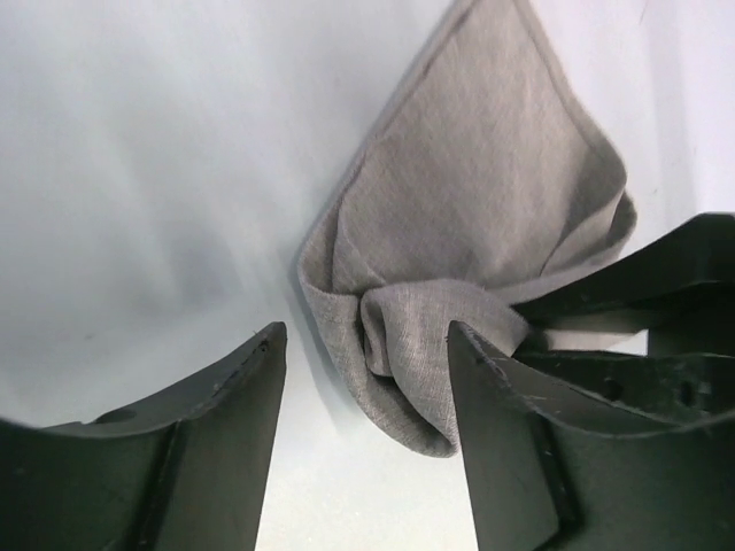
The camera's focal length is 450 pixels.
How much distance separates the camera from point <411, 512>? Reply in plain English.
Point <411, 512> lies at roughly 21.3 cm from the camera.
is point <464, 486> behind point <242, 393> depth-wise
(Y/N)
Y
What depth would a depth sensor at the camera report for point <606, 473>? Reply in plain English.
Point <606, 473> sits 5.3 cm from the camera.
